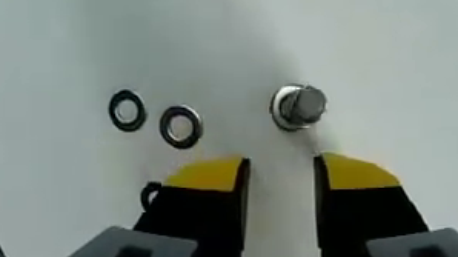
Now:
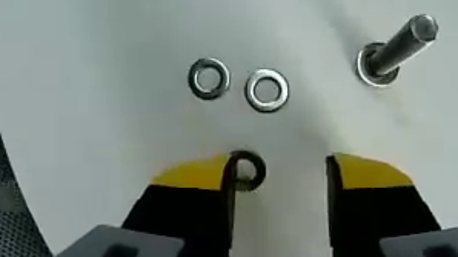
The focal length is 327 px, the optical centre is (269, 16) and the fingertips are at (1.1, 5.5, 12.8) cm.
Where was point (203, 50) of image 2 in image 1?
[123, 79]
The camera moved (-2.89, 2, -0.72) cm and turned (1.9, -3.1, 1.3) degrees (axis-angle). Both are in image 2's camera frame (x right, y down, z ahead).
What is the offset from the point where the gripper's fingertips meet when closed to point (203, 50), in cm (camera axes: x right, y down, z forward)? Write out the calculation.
In image 1: (123, 79)
Lens distortion: too large to triangulate
Estimated depth ≈ 14.8 cm
Right of the camera = (x − centre x) × depth / focal length = (203 − 269) × 14.8 / 327 = -3.0 cm
Down from the camera = (y − centre y) × depth / focal length = (50 − 16) × 14.8 / 327 = 1.5 cm
Offset = (right, down, depth) − fingertips = (-3.0, 1.5, 14.8) − (1.1, 5.5, 12.8) = (-4.1, -4.0, 2.0) cm
Between the fingers? no
